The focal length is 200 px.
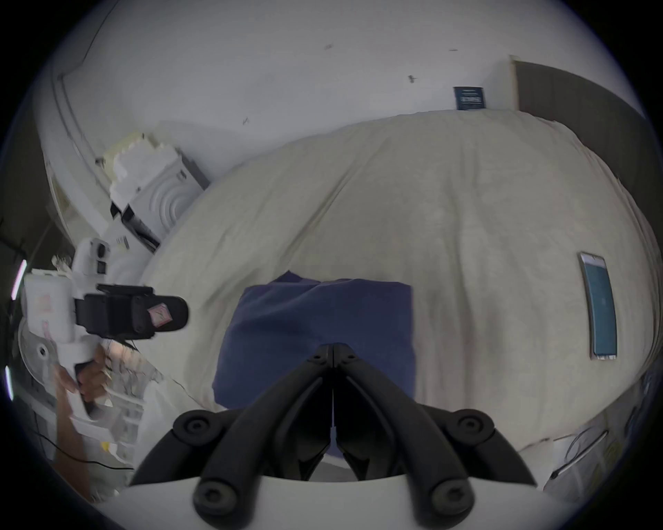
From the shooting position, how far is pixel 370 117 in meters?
0.843

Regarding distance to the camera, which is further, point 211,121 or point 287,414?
point 211,121

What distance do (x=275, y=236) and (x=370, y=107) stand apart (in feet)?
3.056

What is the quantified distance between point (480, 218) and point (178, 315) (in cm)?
39.7

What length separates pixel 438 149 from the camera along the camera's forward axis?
0.389 meters

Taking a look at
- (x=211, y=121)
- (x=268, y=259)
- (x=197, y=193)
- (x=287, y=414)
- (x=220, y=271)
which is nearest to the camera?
(x=287, y=414)

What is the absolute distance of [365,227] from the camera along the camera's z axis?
31.1 cm

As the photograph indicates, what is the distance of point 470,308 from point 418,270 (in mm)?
82

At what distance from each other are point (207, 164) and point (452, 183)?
1627mm

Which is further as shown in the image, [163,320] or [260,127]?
[260,127]

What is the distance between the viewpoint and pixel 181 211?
3.520ft

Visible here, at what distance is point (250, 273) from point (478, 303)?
35.5 centimetres

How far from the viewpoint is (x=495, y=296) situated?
173 mm

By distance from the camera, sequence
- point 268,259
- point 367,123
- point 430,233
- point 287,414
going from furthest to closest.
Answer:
point 367,123
point 268,259
point 430,233
point 287,414

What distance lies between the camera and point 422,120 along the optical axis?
58.3 centimetres

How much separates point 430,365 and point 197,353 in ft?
1.223

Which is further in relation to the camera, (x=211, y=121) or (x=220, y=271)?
(x=211, y=121)

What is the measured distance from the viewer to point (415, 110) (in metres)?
0.750

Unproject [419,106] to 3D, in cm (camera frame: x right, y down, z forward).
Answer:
(45.7, -82.3, 73.1)

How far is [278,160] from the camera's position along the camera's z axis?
77.0cm

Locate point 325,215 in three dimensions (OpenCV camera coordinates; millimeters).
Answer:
(-11, -94, 364)

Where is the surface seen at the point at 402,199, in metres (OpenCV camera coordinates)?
(0.125, -0.115, 0.320)

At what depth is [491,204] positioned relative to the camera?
9.54 inches
